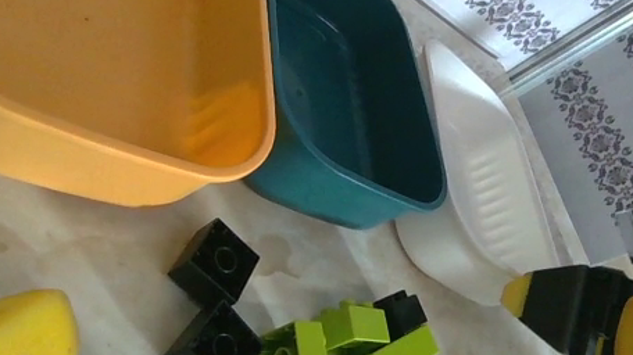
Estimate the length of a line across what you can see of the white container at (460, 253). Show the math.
Real size ~ 19.2 cm
Opposite edges: (428, 83), (496, 304)
Size in pixels = sqrt((496 - 428)**2 + (304 - 83)**2) = 231 px
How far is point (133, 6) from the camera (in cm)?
34.2
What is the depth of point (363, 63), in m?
0.508
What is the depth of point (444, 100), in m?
0.574
